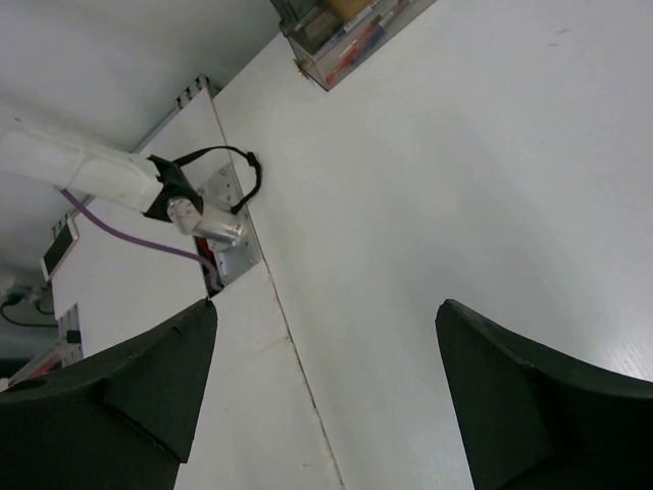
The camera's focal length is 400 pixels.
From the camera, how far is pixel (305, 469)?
It's roughly 51.0 cm from the lens.

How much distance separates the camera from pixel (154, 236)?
It's about 78.0 cm away.

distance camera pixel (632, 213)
About 38.1 cm from the camera.

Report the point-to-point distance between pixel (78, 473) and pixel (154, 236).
Around 77.8 cm.

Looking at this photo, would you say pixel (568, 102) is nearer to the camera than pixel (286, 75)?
Yes

